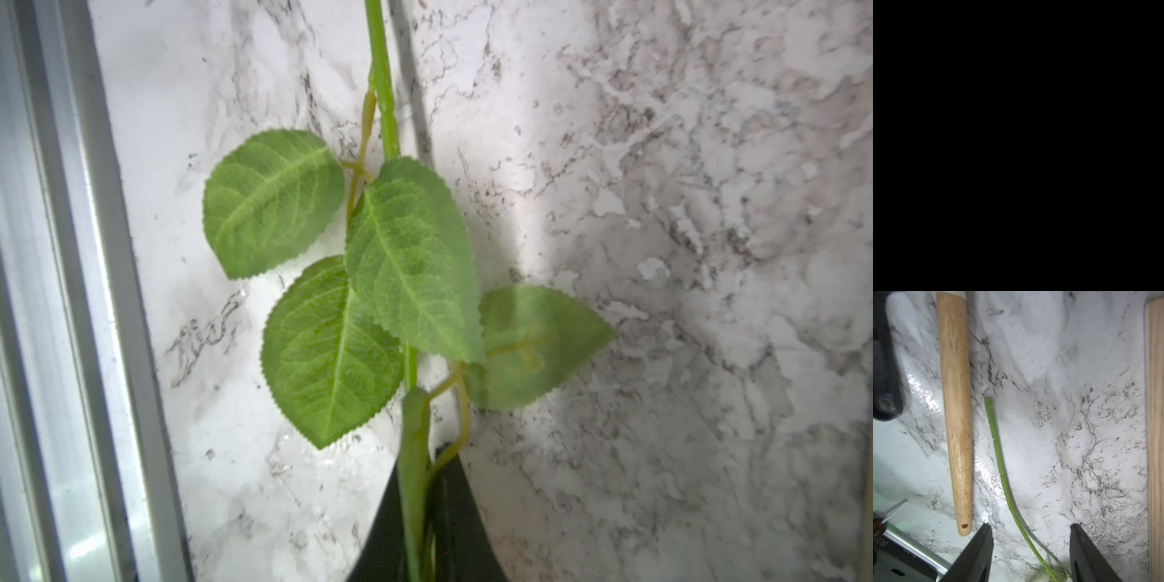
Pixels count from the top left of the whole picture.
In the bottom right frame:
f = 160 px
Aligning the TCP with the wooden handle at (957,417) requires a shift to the left.
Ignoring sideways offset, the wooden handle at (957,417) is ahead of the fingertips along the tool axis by 4.3 cm.
